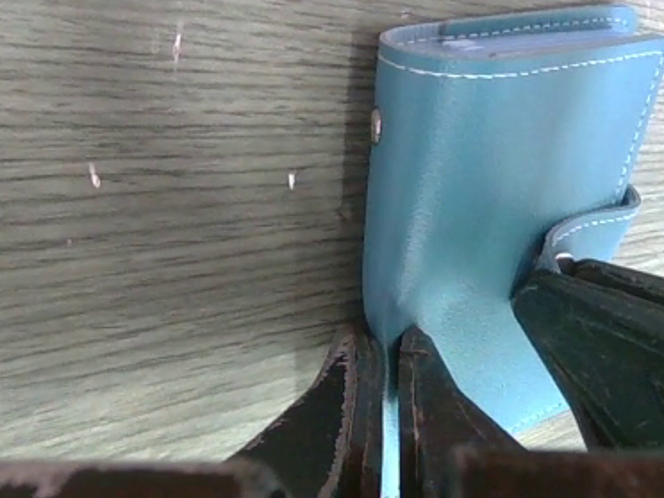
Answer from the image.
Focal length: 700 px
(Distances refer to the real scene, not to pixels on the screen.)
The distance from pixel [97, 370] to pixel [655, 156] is 16.3 cm.
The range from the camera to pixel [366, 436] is 8.9 cm.
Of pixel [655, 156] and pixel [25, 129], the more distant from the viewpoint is pixel [655, 156].
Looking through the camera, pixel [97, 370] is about 12.2 cm away.
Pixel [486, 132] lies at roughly 12.5 cm from the camera.
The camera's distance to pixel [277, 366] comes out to 14.6 cm.
